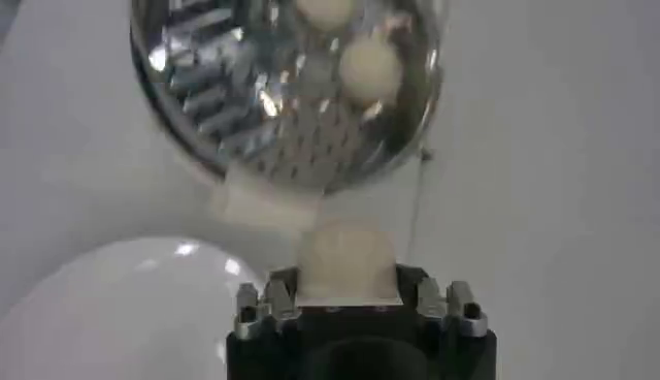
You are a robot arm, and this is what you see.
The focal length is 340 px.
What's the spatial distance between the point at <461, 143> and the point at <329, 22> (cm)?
29.7 cm

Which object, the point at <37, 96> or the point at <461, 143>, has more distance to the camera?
the point at <461, 143>

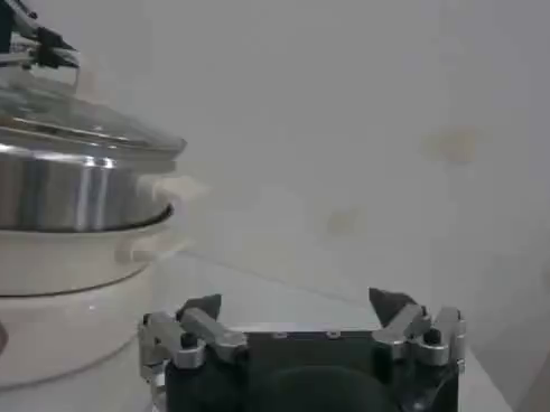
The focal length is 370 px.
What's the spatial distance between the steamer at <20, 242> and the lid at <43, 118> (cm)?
9.6 cm

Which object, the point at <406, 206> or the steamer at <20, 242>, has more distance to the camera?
the point at <406, 206>

